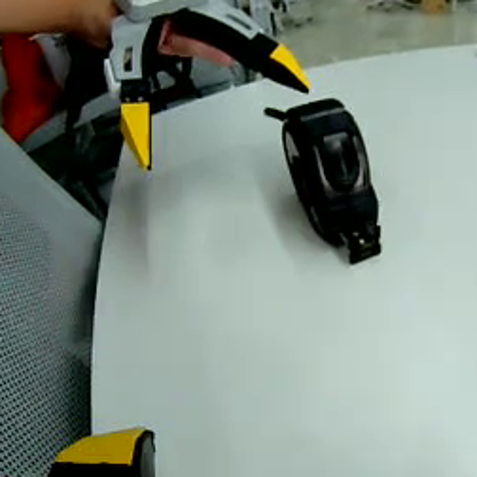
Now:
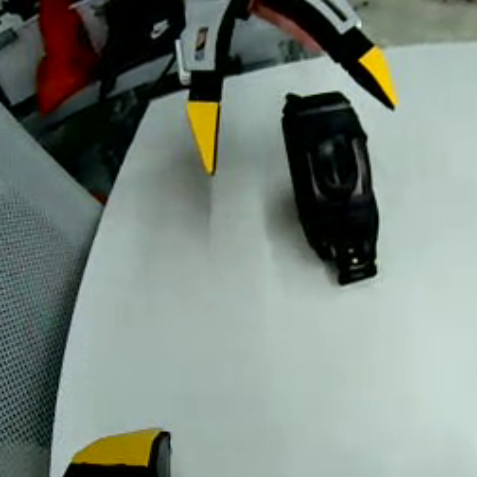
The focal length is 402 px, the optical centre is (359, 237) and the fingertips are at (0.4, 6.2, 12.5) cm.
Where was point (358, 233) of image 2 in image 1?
[361, 219]
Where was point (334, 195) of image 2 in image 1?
[340, 187]
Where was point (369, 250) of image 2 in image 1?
[372, 232]
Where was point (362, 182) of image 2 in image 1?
[363, 174]
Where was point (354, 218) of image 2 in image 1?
[357, 206]
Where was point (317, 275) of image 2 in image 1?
[327, 257]
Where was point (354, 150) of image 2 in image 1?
[356, 146]
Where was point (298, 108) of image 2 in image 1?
[300, 115]
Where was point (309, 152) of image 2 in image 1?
[317, 149]
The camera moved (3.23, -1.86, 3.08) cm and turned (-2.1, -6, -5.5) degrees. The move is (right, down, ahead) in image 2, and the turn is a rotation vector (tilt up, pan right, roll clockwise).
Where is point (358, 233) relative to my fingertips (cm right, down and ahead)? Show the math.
Match in image 1: (361, 219)
Lens distortion: small
Without the rotation = (361, 219) rotated by (2.1, 6, 5.5) degrees = (406, 206)
Shift in x = 406 - 358 = 48 px
Pixels from centre = 406 - 359 = 47 px
Depth = (focal length * move right - pixels from centre * move ahead) / shift = (402 * 3.23 - 47 * 3.08) / 48 = (1298.46 - 144.76) / 48 = 1153.7 / 48 = 24.0 cm
Right of the camera = (x - centre x) * depth / focal length = (358 - 359) * 24.0 / 402 = -0.1 cm
Down from the camera = (y - centre y) * depth / focal length = (233 - 237) * 24.0 / 402 = -0.2 cm
From the fingertips = (right, down, depth) - fingertips = (-0.1, -0.2, 24.0) - (0.4, 6.2, 12.5) = (-0.5, -6.4, 11.5) cm
Between the fingers? no
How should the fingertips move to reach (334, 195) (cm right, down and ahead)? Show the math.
Match in image 1: (340, 187)
Lens distortion: small
Without the rotation = (340, 187) rotated by (2.1, 6, 5.5) degrees = (388, 172)
Shift in x = 388 - 334 = 54 px
Pixels from centre = 388 - 359 = 29 px
Depth = (focal length * move right - pixels from centre * move ahead) / shift = (402 * 3.23 - 29 * 3.08) / 54 = (1298.46 - 89.32) / 54 = 1209.14 / 54 = 22.4 cm
Right of the camera = (x - centre x) * depth / focal length = (334 - 359) * 22.4 / 402 = -1.4 cm
Down from the camera = (y - centre y) * depth / focal length = (195 - 237) * 22.4 / 402 = -2.3 cm
From the fingertips = (right, down, depth) - fingertips = (-1.4, -2.3, 22.4) - (0.4, 6.2, 12.5) = (-1.8, -8.5, 9.9) cm
Between the fingers? no
